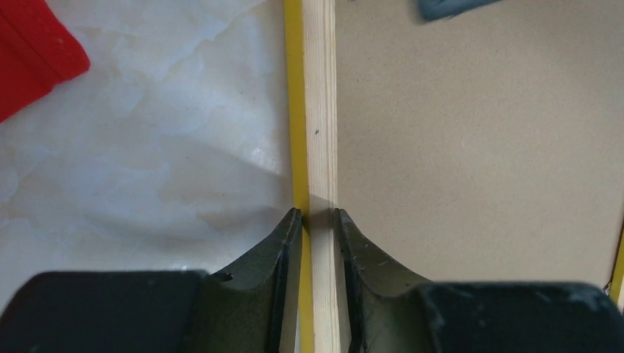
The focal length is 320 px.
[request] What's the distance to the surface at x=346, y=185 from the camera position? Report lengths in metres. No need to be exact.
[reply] 0.17 metres
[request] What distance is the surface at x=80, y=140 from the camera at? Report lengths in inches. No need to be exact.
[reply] 5 inches
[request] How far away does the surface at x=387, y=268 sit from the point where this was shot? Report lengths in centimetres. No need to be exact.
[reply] 8 centimetres
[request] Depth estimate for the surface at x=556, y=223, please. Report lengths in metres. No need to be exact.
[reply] 0.25 metres
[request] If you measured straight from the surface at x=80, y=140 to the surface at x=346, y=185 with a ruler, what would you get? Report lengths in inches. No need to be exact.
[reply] 5 inches
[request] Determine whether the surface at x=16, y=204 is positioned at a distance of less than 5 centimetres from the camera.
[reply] no
